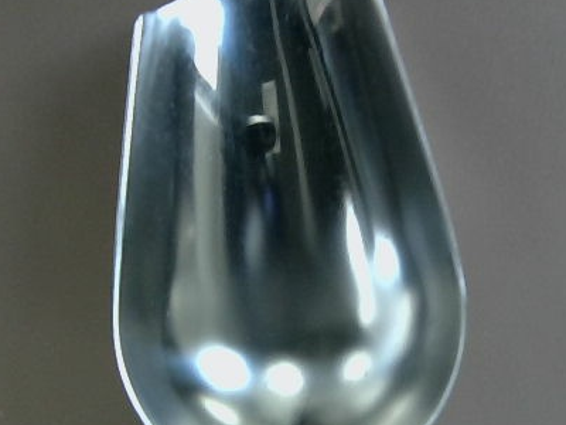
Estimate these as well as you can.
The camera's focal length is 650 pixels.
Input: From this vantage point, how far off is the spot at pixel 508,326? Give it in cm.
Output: 21.1 centimeters.
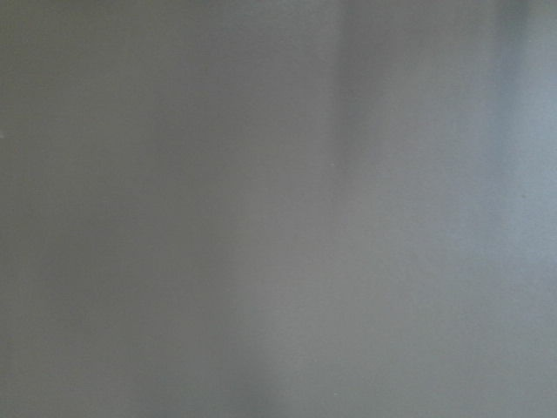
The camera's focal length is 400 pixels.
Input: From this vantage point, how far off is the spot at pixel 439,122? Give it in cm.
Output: 30.5 centimeters.
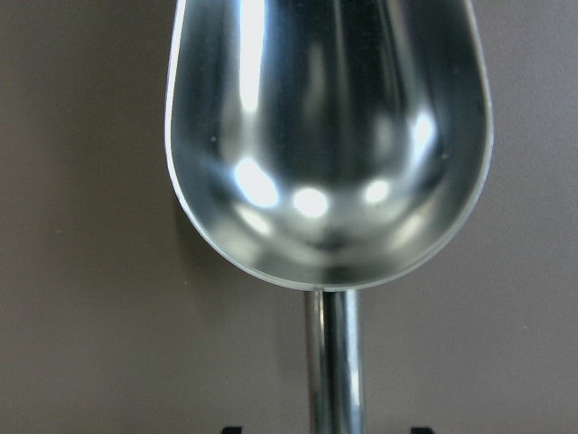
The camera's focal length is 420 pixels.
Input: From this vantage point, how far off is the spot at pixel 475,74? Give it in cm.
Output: 13.7 centimeters.
